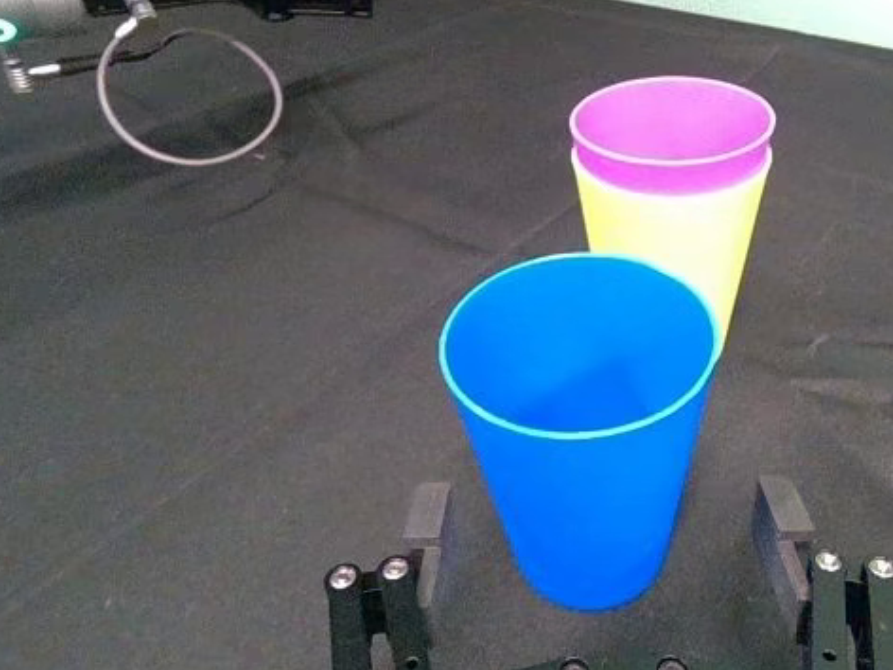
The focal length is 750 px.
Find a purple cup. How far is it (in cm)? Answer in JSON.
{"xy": [655, 135], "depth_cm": 26.8}
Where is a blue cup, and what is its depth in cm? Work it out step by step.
Location: (579, 356)
Edge pixels: (545, 260), (661, 560)
Apparent span = sqrt((661 - 545)**2 + (560 - 260)**2) = 322 px
Physical span ~ 8.6 cm
Distance = focal length * physical span / apparent span = 750 * 8.6 / 322 = 20.0 cm
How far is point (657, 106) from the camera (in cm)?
26.4
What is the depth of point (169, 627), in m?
0.20
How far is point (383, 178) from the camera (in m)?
0.41
